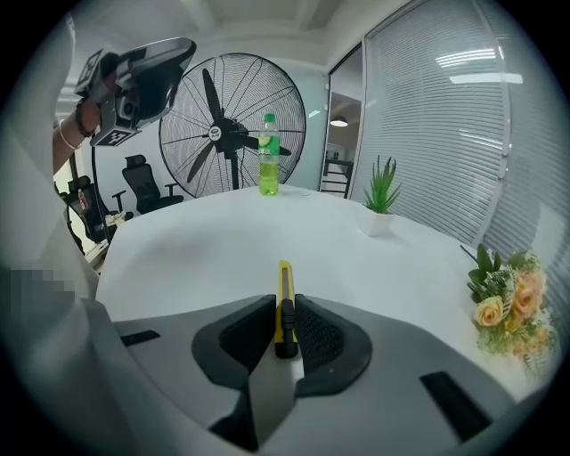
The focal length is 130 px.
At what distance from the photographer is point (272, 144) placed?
1.129ft

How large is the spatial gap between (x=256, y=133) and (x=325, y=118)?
5.779ft

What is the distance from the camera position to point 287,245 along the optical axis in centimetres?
19.9

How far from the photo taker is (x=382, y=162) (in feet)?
2.805

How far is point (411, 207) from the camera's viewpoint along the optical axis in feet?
2.187

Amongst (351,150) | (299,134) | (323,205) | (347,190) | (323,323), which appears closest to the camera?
(323,323)

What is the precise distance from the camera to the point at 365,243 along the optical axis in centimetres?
21.0

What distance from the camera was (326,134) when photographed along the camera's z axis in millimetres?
1749

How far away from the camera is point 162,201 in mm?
1402

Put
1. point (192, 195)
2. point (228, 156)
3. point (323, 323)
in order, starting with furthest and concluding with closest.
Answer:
1. point (192, 195)
2. point (228, 156)
3. point (323, 323)

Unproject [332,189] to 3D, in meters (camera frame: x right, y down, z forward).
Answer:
(0.905, -0.761, 2.490)

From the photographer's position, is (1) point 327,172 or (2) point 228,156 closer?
(2) point 228,156

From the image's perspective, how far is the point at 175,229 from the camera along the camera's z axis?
22.1 centimetres

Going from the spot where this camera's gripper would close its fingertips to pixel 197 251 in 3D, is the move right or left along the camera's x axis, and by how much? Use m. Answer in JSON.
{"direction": "left", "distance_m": 0.122}

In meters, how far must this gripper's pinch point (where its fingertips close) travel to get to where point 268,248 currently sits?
0.091

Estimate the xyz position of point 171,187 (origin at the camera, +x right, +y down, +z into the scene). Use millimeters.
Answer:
(-1534, -546, 1439)

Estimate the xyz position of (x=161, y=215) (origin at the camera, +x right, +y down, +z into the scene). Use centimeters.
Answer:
(-31.7, -3.1, 27.0)

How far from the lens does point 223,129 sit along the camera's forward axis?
1.622 feet

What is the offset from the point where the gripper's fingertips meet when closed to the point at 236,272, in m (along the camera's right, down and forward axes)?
(-0.051, -0.001, 0.041)

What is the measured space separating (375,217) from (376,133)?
1157mm

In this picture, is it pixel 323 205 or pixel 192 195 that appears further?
pixel 192 195

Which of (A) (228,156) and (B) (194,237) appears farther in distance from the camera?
(A) (228,156)

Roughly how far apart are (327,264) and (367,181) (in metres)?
1.196

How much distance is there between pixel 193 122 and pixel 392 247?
0.908 m

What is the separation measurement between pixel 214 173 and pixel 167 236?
1.862 ft

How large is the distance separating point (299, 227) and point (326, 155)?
90.89 inches

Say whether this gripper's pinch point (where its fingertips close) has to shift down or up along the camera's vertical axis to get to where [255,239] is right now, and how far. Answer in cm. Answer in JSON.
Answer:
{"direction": "up", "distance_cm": 3.6}
